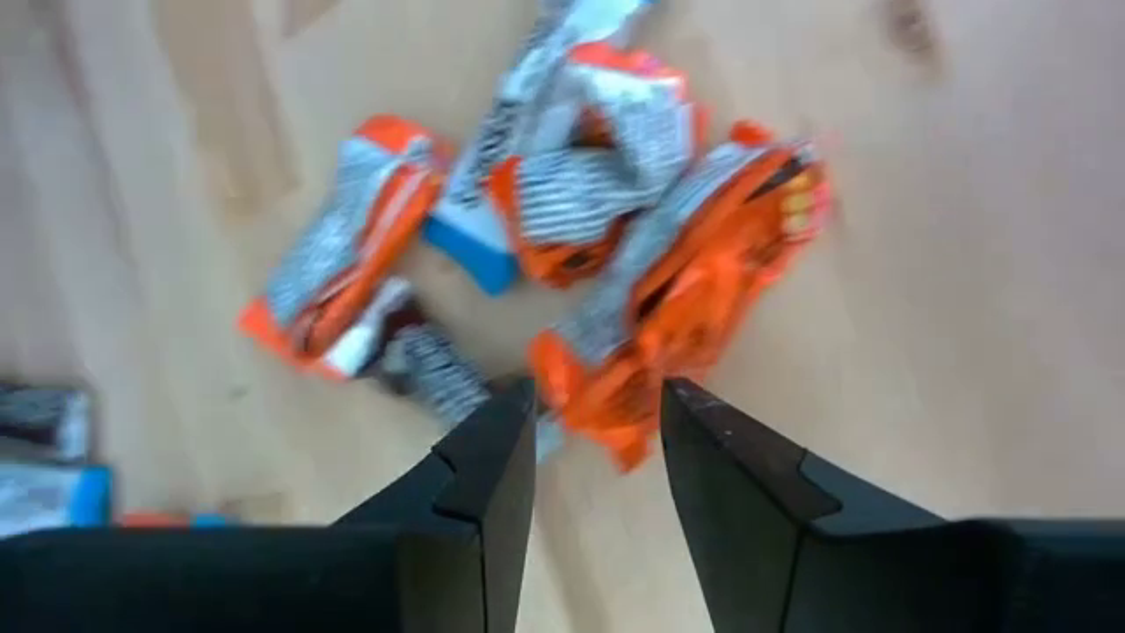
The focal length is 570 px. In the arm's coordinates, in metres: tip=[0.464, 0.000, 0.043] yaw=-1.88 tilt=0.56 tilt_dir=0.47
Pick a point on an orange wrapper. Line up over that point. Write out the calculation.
Orange wrapper: pixel (677, 308)
Spot straight below the gripper: (641, 398)
Offset right in the picture ≈ 0.009 m
Offset up in the picture ≈ 0.020 m
Picture right, in the arm's axes = (cos(yaw), sin(yaw)) = (cos(-1.88), sin(-1.88)) = (-0.304, -0.953)
Picture up, in the arm's axes = (-sin(yaw), cos(yaw)) = (0.953, -0.304)
Move = offset right × picture right + offset up × picture up = 0.009 × (-0.304, -0.953) + 0.020 × (0.953, -0.304) = (0.016, -0.015) m
Target = tip + move = (0.464, 0.000) + (0.016, -0.015) = (0.480, -0.015) m
Length of the move = √(0.016² + (-0.015)²) = 0.022 m
Lined up to begin with (within 0.02 m)? 0.022 ≥ 0.02, so no
